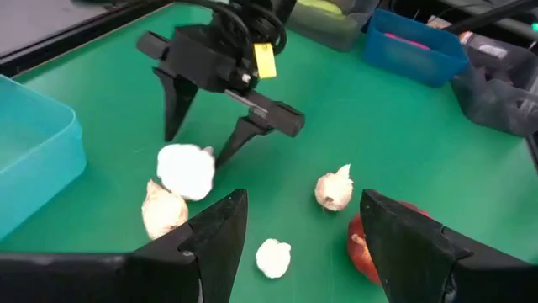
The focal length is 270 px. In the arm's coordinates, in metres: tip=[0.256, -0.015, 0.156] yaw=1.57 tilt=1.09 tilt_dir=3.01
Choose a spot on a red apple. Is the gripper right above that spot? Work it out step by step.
Red apple: at (357, 248)
Going straight down, the gripper lands: below the picture
Error right in the picture ≈ 0.102 m
Error up in the picture ≈ 0.043 m
Picture right, in the arm's axes = (cos(yaw), sin(yaw)) = (cos(1.57), sin(1.57)) = (0.001, 1.000)
Picture up, in the arm's axes = (-sin(yaw), cos(yaw)) = (-1.000, 0.001)
Move = error right * picture right + error up * picture up = 0.102 * (0.001, 1.000) + 0.043 * (-1.000, 0.001) = (-0.043, 0.102) m
Target = tip + move = (0.256, -0.015) + (-0.043, 0.102) = (0.213, 0.087) m
Length of the move = sqrt((-0.043)^2 + 0.102^2) = 0.111 m
Lined up (within 0.02 m)? 0.111 >= 0.02, so no
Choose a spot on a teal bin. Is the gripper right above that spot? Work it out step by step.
Teal bin: at (42, 150)
Going straight down, the gripper lands: below the picture
Error right in the picture ≈ -0.175 m
Error up in the picture ≈ 0.090 m
Picture right, in the arm's axes = (cos(yaw), sin(yaw)) = (cos(1.57), sin(1.57)) = (0.001, 1.000)
Picture up, in the arm's axes = (-sin(yaw), cos(yaw)) = (-1.000, 0.001)
Move = error right * picture right + error up * picture up = -0.175 * (0.001, 1.000) + 0.090 * (-1.000, 0.001) = (-0.090, -0.175) m
Target = tip + move = (0.256, -0.015) + (-0.090, -0.175) = (0.166, -0.190) m
Length of the move = sqrt((-0.090)^2 + (-0.175)^2) = 0.197 m
Lined up (within 0.02 m)? 0.197 >= 0.02, so no
